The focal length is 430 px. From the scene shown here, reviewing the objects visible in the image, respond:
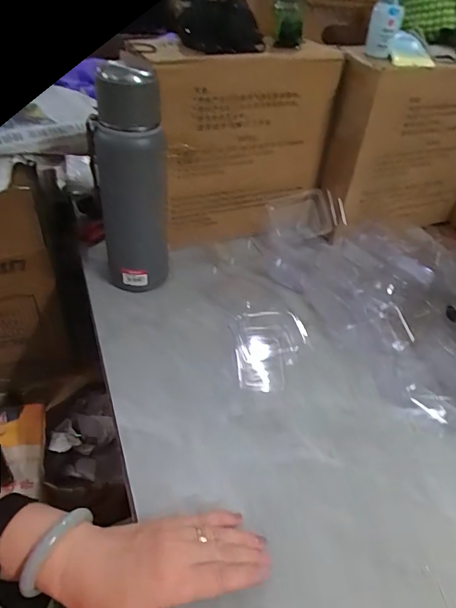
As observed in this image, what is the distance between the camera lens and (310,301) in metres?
0.61

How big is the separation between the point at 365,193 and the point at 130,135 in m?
0.41

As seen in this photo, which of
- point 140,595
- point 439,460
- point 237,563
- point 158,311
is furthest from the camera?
point 158,311

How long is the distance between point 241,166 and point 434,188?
1.196 ft

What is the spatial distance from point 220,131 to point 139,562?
0.50 meters

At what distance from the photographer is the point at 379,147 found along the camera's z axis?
634 mm

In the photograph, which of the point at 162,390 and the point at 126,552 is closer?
the point at 126,552

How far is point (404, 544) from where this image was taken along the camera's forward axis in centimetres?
38.2

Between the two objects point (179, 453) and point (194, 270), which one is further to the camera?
point (194, 270)

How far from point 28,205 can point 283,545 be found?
565 millimetres

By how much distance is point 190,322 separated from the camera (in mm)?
580

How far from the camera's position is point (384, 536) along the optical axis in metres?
0.39

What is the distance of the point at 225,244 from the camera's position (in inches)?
27.62

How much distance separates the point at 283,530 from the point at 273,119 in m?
0.53

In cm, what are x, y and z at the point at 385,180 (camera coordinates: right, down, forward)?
(25.6, -20.0, 70.0)

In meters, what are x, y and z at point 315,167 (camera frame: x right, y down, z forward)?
(0.141, -0.219, 0.693)

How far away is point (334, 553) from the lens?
374mm

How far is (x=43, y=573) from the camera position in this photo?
313mm

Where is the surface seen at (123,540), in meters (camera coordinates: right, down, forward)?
(-0.080, 0.181, 0.331)

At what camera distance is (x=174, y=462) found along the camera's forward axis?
0.43 meters

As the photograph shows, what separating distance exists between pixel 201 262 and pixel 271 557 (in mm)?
427

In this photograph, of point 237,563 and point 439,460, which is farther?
point 439,460

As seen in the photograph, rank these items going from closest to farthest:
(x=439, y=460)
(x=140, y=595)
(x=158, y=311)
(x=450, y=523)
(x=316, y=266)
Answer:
(x=140, y=595)
(x=450, y=523)
(x=439, y=460)
(x=158, y=311)
(x=316, y=266)
